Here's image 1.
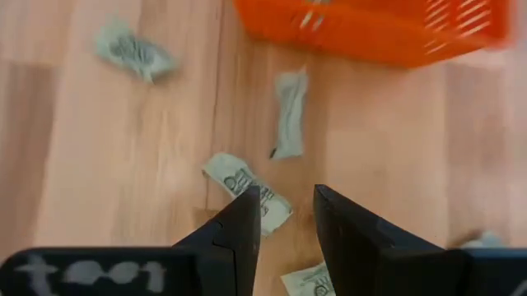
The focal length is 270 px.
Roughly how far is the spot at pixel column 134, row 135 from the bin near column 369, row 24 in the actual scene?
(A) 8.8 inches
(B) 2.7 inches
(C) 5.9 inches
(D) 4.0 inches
C
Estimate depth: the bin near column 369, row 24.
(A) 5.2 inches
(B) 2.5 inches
A
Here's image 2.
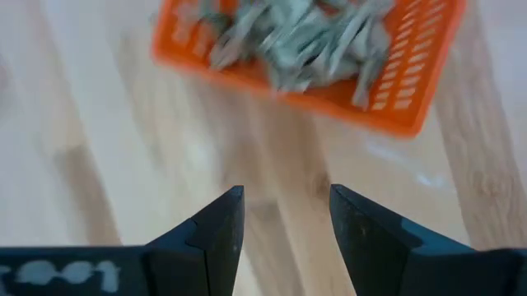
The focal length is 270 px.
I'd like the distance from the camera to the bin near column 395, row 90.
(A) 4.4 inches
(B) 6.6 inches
B
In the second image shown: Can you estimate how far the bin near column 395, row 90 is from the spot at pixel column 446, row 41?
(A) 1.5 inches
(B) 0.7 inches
A
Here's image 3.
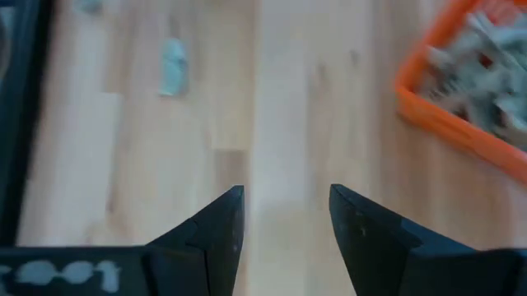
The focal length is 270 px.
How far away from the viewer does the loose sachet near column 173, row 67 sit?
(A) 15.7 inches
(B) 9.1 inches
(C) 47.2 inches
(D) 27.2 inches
B
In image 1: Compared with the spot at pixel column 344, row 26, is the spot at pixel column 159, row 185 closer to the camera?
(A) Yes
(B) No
B
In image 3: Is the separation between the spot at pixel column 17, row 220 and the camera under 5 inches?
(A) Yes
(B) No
B
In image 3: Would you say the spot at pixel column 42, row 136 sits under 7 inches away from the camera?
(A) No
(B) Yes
A
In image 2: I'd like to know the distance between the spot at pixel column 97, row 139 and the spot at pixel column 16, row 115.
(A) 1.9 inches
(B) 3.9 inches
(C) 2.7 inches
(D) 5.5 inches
C
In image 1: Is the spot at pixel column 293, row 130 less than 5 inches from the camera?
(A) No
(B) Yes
A
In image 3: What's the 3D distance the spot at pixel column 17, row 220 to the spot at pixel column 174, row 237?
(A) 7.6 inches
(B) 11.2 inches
B
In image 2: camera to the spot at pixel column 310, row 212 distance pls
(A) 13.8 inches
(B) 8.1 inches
B
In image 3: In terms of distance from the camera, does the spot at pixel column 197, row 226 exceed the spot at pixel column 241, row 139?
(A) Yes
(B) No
B
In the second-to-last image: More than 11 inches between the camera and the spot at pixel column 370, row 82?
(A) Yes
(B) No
B
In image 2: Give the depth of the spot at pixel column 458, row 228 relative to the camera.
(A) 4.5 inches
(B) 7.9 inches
B
